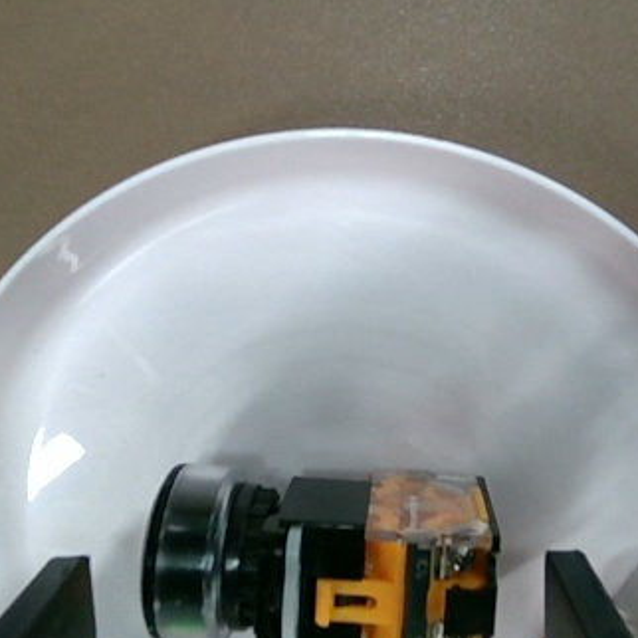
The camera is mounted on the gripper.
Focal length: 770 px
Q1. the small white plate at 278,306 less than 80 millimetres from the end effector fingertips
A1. Yep

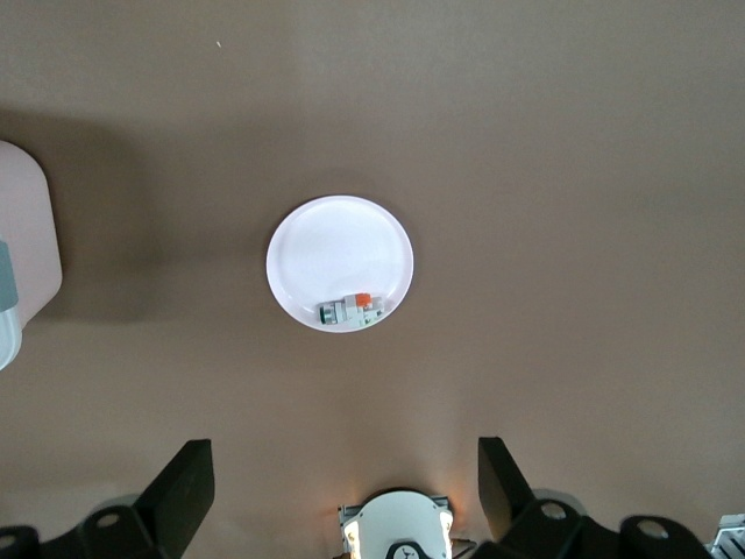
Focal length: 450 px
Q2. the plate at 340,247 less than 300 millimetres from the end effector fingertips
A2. Nope

